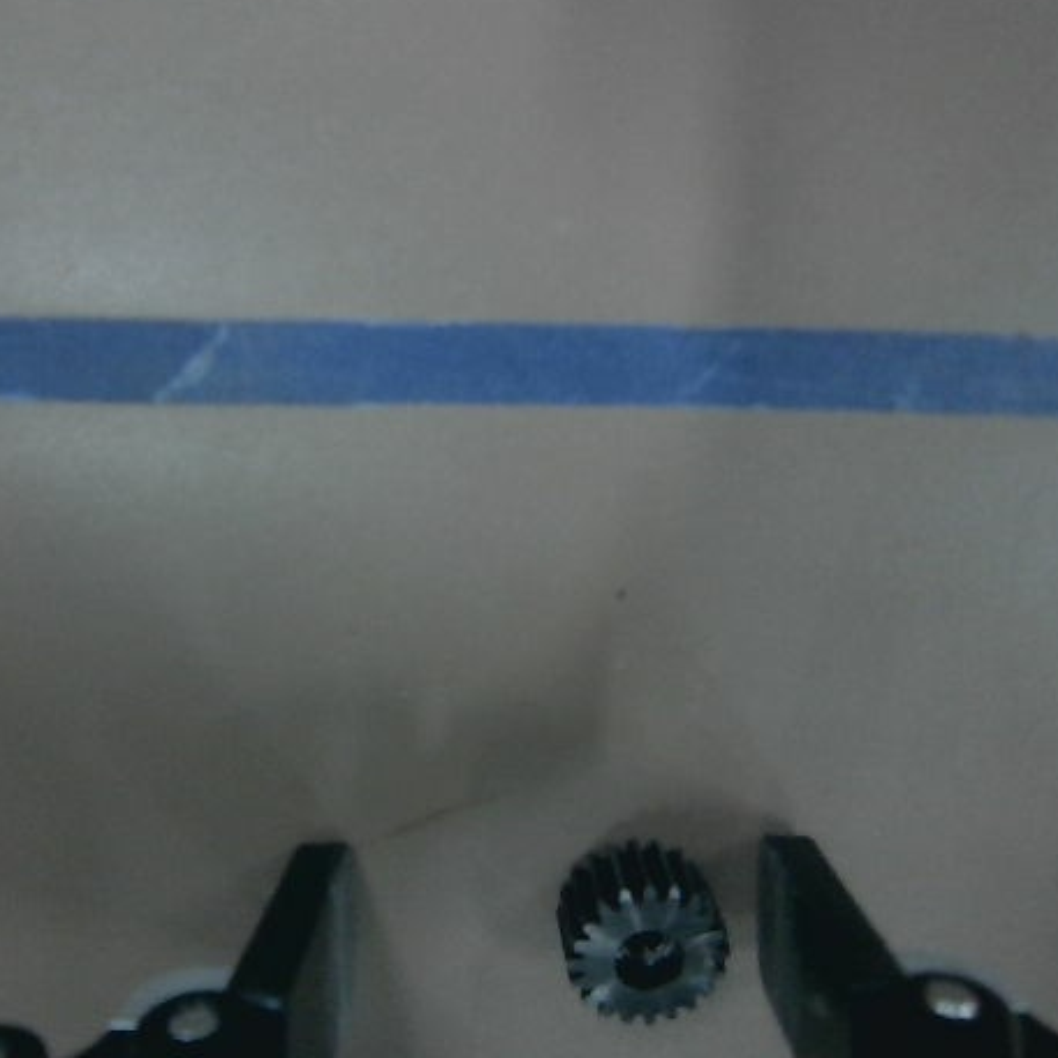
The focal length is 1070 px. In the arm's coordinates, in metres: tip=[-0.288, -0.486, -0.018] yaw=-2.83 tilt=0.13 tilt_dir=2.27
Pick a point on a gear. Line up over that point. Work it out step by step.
Gear: at (644, 941)
Spot straight below the gripper: (552, 891)
Error right in the picture ≈ 0.010 m
Error up in the picture ≈ 0.002 m
Picture right, in the arm's axes = (cos(yaw), sin(yaw)) = (cos(-2.83), sin(-2.83)) = (-0.952, -0.307)
Picture up, in the arm's axes = (-sin(yaw), cos(yaw)) = (0.307, -0.952)
Move = error right · picture right + error up · picture up = 0.010 · (-0.952, -0.307) + 0.002 · (0.307, -0.952) = (-0.009, -0.005) m
Goal = tip + move = (-0.288, -0.486) + (-0.009, -0.005) = (-0.297, -0.491) m
Length of the move = √((-0.009)² + (-0.005)²) = 0.010 m
Lined up to begin with (within 0.02 m)? 0.010 < 0.02, so yes
